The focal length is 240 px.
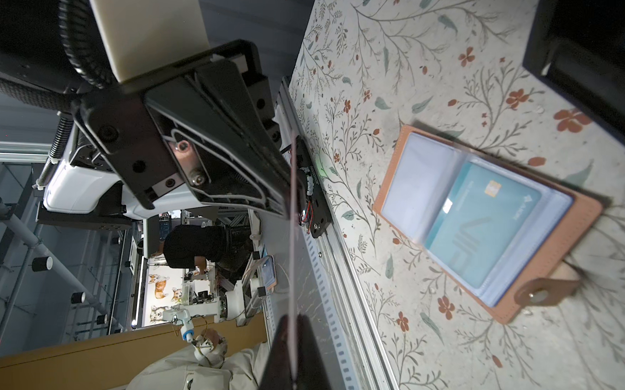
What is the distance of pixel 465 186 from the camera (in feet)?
0.695

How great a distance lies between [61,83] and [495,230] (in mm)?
314

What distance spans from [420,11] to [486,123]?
0.141m

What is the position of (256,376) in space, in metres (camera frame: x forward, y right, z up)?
(0.869, -0.206, -0.622)

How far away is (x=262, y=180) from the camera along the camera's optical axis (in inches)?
3.62

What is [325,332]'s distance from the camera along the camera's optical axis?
0.444 meters

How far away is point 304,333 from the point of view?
0.267 feet

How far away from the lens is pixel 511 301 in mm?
190

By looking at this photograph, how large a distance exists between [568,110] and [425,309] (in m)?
0.194

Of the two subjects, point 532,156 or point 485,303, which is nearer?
point 532,156

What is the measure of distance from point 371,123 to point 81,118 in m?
0.300

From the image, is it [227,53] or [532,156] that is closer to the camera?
[227,53]

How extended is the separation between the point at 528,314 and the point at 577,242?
5.9 centimetres

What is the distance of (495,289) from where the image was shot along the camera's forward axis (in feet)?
0.643

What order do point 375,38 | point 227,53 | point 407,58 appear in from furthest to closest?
point 375,38 → point 407,58 → point 227,53

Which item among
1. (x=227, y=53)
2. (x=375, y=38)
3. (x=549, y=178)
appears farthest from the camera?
(x=375, y=38)

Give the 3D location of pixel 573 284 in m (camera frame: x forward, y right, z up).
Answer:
(0.151, 0.151, -0.049)

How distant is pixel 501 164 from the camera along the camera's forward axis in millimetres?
196

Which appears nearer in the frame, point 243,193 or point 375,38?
point 243,193

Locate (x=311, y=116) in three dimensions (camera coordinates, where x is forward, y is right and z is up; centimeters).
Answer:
(48.8, -0.5, 14.9)

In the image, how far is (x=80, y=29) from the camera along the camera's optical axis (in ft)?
0.350

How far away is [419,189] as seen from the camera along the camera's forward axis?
252 mm

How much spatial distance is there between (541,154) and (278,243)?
1.901 ft
